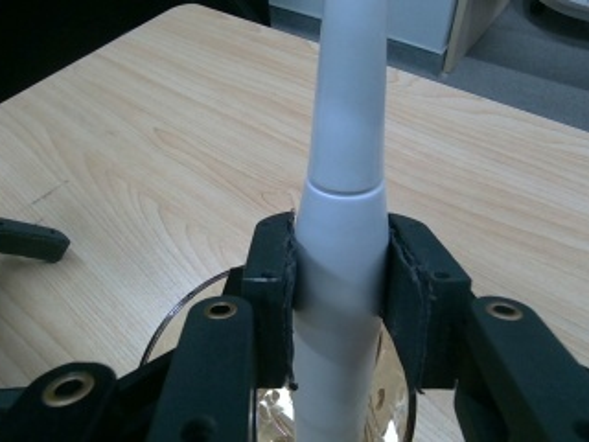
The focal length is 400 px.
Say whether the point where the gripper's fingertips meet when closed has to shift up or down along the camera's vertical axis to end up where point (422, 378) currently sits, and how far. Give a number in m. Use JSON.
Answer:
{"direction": "down", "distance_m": 0.024}

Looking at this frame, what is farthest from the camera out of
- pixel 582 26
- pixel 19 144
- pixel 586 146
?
pixel 582 26

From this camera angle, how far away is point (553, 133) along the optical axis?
30.0 centimetres

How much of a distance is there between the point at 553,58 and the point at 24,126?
1.543 metres

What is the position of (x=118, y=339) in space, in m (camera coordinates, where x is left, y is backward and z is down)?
(0.099, -0.226, 0.067)

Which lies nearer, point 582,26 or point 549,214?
point 549,214

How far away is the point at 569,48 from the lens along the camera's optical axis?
52.76 inches

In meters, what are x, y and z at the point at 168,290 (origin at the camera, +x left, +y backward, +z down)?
(0.076, -0.243, 0.042)

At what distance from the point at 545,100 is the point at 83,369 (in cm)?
144.0

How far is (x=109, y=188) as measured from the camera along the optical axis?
0.980 feet

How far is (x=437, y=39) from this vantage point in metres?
1.268

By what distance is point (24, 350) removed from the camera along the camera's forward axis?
0.745 ft

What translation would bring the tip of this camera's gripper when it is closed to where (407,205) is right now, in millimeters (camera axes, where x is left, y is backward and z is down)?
(-65, -156, -17)

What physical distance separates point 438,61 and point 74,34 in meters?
1.155

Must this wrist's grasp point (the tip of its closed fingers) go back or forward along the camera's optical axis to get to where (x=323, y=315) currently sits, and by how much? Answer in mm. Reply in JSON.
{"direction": "back", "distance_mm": 19}

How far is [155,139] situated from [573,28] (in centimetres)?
168.6

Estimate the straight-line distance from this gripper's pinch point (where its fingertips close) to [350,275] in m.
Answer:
0.025

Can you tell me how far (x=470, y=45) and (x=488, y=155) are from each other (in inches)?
51.69

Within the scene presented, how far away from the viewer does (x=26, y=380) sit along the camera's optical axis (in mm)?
216

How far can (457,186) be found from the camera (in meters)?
0.275

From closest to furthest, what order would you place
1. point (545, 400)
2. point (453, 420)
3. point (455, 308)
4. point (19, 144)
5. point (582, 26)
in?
point (545, 400) < point (455, 308) < point (453, 420) < point (19, 144) < point (582, 26)

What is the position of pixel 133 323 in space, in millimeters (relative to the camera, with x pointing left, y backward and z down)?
(92, -232, 59)

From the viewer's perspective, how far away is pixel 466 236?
25.0cm

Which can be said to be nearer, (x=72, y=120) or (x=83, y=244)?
(x=83, y=244)

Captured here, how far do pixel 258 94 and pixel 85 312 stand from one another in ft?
0.731

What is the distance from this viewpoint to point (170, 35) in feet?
1.429
